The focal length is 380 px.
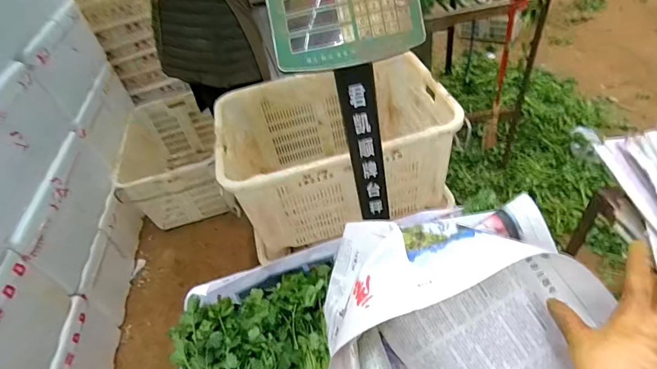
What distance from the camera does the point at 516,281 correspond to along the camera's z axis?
505 millimetres

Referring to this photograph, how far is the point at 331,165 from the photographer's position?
39.37 inches

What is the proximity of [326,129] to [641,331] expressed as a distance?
46.61 inches

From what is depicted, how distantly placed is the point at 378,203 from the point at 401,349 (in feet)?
1.42

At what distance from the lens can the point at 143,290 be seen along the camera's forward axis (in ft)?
5.14

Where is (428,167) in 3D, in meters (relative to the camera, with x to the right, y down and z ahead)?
(0.290, -0.048, 1.106)

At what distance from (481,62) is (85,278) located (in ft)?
8.03

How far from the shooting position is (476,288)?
51.1 cm

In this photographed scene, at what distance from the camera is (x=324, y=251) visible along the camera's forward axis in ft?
2.19

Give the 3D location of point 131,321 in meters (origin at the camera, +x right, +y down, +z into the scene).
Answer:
(-0.749, 0.520, 1.447)

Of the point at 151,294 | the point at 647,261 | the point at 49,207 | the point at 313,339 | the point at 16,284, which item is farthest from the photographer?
the point at 151,294

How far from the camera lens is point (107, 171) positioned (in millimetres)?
1502

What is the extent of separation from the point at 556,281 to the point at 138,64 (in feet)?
7.36

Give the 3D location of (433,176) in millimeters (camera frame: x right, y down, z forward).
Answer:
(316, -23, 1142)

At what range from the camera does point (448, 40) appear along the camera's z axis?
2.39 metres

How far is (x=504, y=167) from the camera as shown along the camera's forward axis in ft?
6.09

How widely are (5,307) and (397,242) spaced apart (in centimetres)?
101.5

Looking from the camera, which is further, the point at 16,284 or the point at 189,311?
the point at 16,284

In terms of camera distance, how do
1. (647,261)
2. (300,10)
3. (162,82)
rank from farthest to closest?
(162,82)
(300,10)
(647,261)

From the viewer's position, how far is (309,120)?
141.5 cm

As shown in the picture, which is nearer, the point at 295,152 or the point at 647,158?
the point at 647,158

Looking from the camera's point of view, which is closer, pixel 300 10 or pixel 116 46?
pixel 300 10

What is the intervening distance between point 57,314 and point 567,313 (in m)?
1.28
